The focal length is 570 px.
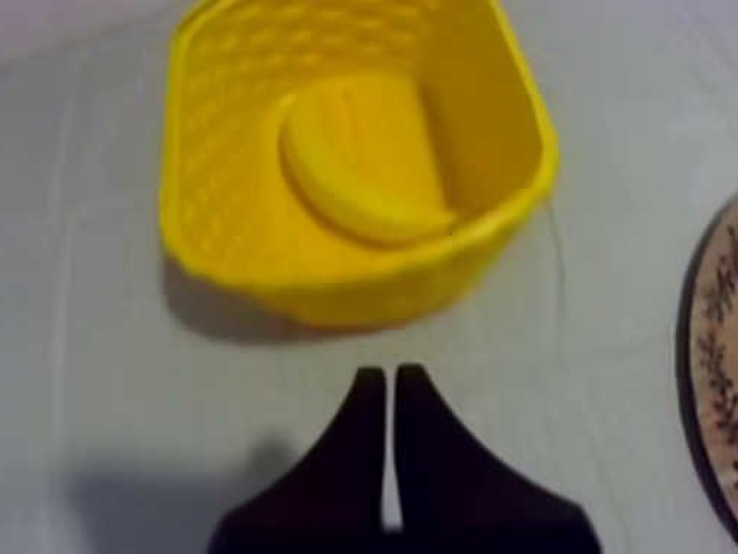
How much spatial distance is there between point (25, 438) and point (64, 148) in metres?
0.261

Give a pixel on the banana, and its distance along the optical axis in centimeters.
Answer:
[355,179], 38.5 centimeters

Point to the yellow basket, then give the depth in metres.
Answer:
(218, 207), 0.330 metres

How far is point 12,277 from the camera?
0.403 m

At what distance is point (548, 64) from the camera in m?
0.433

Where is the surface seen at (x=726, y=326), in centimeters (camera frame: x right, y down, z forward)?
(22.8, 3.1, 31.1)

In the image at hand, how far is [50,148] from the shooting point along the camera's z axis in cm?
45.9

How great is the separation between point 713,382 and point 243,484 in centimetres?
29.1

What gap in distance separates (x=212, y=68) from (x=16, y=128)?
28.6 centimetres

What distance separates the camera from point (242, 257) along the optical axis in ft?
1.104

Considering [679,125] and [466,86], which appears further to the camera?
[679,125]

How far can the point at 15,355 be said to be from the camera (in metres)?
0.372

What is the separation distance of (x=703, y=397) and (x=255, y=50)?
0.368 meters

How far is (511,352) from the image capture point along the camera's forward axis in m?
0.334

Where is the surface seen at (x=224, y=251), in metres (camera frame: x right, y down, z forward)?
(-0.082, -0.015, 0.317)

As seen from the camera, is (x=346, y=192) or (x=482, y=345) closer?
(x=482, y=345)

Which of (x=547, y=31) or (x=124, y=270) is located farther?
(x=547, y=31)

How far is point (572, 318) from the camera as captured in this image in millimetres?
338

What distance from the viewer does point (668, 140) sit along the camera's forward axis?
0.388 metres
